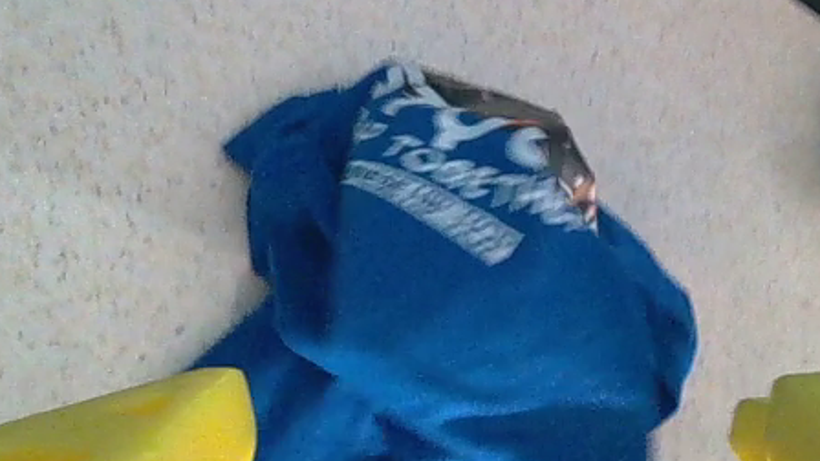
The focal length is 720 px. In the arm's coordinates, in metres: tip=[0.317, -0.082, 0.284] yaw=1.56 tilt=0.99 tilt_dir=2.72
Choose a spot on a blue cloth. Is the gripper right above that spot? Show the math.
Blue cloth: pixel (465, 357)
Going straight down, the gripper lands at: (187, 433)
Error right in the picture ~ 0.068 m
Error up in the picture ~ 0.025 m
Picture right, in the arm's axes = (cos(yaw), sin(yaw)) = (cos(1.56), sin(1.56)) = (0.011, 1.000)
Picture up, in the arm's axes = (-sin(yaw), cos(yaw)) = (-1.000, 0.011)
Move = error right * picture right + error up * picture up = 0.068 * (0.011, 1.000) + 0.025 * (-1.000, 0.011) = (-0.024, 0.068) m
Target = tip + move = (0.317, -0.082) + (-0.024, 0.068) = (0.293, -0.014) m
Distance to move = sqrt((-0.024)**2 + 0.068**2) = 0.072 m
Lined up (within 0.02 m)? 0.072 >= 0.02, so no
